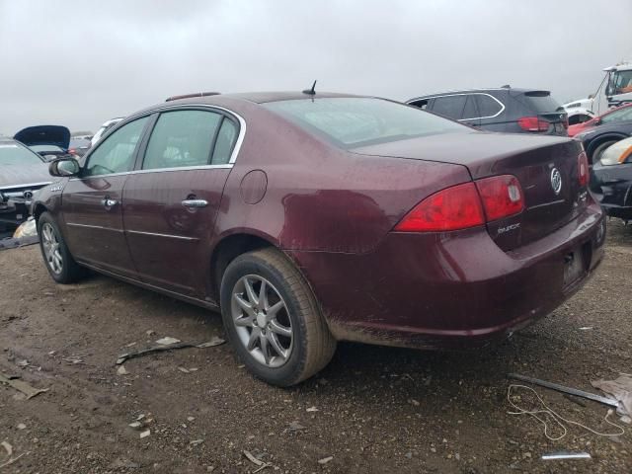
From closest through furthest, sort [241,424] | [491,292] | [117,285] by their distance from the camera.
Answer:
[491,292] < [241,424] < [117,285]

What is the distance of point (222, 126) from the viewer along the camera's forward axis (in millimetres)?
3248

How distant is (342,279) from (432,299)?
1.38 feet

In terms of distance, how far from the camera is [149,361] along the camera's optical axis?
336 centimetres

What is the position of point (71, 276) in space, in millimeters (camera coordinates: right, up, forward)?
(-2196, -350, 4965)

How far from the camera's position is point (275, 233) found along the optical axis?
2.69 metres

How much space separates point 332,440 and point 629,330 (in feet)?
6.92

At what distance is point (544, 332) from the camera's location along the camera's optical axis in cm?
343

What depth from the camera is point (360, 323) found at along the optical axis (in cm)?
249

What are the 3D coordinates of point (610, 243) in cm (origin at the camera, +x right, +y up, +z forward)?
(304, -7, 570)

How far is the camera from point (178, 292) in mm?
3557

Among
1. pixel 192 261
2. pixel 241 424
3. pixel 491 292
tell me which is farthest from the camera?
pixel 192 261

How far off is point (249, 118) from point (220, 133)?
240 millimetres

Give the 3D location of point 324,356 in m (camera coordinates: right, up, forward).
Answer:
(0.04, -0.60, 2.76)

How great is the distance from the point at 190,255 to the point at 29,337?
5.03ft

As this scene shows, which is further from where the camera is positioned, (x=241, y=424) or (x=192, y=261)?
(x=192, y=261)

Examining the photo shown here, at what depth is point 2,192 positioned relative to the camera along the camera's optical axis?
7438 mm

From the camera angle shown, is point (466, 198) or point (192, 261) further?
point (192, 261)

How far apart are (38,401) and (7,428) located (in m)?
0.25

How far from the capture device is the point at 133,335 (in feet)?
12.4

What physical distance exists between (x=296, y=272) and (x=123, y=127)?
2.26m

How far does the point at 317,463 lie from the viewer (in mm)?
2299
